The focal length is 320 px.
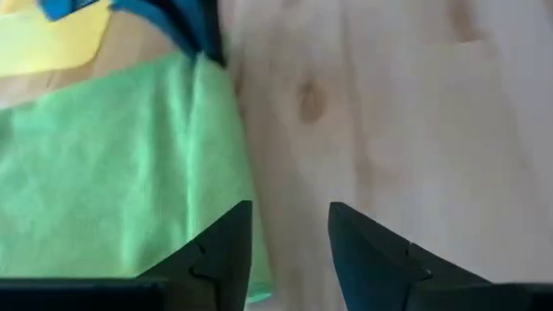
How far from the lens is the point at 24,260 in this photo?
215mm

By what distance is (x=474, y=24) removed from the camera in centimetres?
21.9

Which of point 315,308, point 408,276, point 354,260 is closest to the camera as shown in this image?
point 408,276

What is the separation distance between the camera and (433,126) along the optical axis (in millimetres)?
195

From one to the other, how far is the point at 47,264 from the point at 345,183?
0.674ft

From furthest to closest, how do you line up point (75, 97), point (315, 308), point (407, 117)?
point (75, 97)
point (407, 117)
point (315, 308)

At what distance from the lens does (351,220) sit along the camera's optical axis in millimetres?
89

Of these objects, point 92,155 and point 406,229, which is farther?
point 92,155

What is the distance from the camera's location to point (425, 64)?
8.44 inches

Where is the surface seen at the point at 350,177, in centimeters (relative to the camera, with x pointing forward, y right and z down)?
(19.2, 4.4, 1.3)

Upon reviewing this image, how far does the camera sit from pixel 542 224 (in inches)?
6.32

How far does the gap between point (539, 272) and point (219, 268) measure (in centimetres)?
16.7

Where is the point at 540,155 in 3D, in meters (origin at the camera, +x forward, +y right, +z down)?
(0.175, 0.143, 0.000)

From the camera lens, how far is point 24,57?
0.285m

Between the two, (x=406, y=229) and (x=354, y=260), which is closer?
(x=354, y=260)

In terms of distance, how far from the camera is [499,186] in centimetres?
17.2

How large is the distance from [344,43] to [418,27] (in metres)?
0.052

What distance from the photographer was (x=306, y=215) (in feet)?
0.616

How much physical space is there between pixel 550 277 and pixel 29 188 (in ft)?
1.109

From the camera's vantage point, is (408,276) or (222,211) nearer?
(408,276)

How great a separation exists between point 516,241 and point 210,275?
16.7 centimetres

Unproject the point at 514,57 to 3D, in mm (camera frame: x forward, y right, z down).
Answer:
(203, 148, -61)

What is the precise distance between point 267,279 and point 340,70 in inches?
5.82
